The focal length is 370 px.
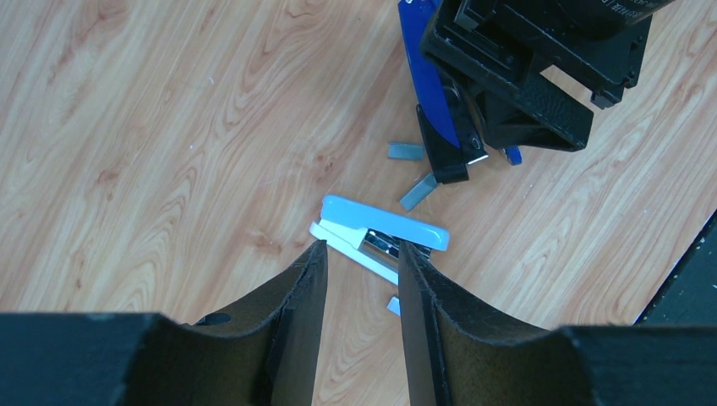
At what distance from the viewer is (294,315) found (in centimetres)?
7.7

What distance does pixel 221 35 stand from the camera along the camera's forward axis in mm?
336

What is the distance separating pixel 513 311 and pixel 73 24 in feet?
1.634

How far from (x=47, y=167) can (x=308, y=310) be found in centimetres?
42.6

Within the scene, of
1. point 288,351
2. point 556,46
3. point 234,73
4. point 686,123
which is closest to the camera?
point 288,351

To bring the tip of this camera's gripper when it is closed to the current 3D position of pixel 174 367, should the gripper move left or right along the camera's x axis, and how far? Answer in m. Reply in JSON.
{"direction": "left", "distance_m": 0.017}

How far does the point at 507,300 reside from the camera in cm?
29.2

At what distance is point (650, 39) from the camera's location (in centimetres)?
27.0

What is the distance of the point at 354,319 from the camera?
31.5 cm

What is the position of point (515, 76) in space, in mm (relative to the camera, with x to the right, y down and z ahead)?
(68, -59, 164)

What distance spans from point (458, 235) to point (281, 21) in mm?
243

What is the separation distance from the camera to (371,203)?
1.022 ft

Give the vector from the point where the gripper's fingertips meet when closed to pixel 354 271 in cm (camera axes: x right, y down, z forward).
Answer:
(-0.8, 3.9, 16.5)

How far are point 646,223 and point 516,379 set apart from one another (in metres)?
0.300

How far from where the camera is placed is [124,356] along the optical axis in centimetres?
3.2

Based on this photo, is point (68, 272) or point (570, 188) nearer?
point (570, 188)

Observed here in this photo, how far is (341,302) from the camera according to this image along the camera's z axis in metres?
0.317

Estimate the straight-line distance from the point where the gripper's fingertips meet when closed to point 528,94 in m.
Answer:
0.108

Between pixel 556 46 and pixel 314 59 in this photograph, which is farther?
pixel 314 59

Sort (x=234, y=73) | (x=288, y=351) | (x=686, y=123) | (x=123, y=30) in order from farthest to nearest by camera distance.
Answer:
(x=123, y=30), (x=234, y=73), (x=686, y=123), (x=288, y=351)

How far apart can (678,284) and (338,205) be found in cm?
26.0

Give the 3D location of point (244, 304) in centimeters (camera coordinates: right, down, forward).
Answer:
(-2.8, 2.3, 8.3)

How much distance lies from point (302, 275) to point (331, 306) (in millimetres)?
227

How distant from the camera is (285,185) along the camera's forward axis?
1.068 ft

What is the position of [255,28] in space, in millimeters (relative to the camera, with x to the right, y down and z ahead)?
(-99, -161, 329)

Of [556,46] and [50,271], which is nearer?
[556,46]

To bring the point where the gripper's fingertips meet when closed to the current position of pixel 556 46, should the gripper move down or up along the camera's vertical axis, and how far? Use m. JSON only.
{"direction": "up", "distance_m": 0.085}
